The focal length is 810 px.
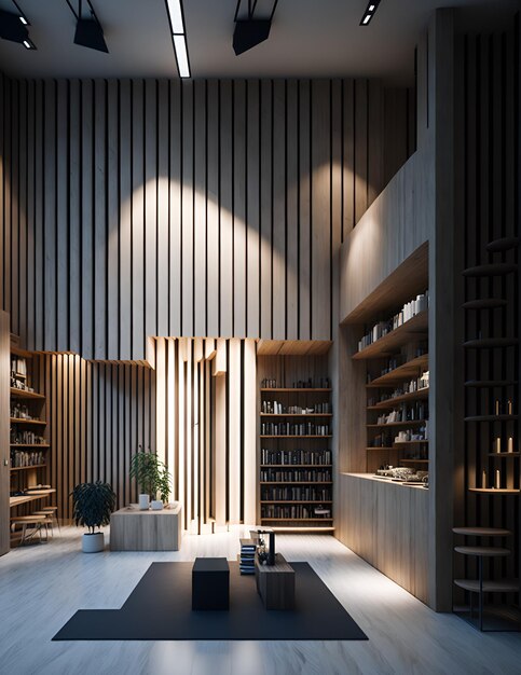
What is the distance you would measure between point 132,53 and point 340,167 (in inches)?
149

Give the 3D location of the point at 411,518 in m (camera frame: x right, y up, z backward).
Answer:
(1.59, -1.90, -8.50)

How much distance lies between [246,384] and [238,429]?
0.81 m

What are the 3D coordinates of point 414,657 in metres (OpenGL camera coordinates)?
(1.15, -2.39, -6.02)

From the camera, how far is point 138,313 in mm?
13070

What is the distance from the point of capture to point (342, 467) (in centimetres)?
1299

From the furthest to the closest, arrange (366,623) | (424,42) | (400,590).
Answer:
(424,42), (400,590), (366,623)

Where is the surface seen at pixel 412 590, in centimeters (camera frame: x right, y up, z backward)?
(158, -262, -837)

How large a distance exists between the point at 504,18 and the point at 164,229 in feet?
20.8

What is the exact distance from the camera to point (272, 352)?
14.4 m

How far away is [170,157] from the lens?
43.5ft

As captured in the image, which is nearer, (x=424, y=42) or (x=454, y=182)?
(x=454, y=182)

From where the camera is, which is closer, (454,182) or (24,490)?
(454,182)

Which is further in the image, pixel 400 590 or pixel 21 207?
pixel 21 207

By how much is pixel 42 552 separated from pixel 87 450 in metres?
3.77

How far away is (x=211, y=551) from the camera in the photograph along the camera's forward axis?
11648mm

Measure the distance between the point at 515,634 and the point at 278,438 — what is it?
7854mm

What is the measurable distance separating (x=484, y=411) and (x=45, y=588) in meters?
5.01

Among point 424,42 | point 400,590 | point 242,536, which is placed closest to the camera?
point 400,590

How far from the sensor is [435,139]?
7.88 metres

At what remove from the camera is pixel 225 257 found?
13.2 m

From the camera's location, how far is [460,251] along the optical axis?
25.9ft

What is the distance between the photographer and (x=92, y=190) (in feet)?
43.2
